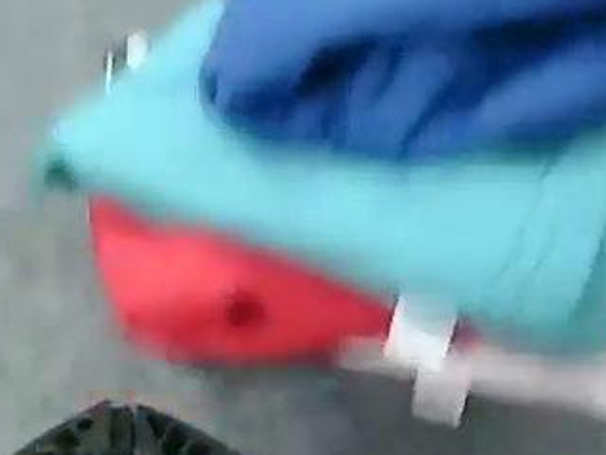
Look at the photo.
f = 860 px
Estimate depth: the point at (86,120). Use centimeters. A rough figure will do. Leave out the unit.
23

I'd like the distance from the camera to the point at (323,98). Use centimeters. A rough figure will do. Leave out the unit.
22

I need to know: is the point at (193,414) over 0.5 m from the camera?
Nope.

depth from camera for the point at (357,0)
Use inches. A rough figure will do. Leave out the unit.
8

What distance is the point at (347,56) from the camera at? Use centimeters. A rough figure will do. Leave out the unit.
22

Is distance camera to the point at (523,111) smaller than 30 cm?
Yep.

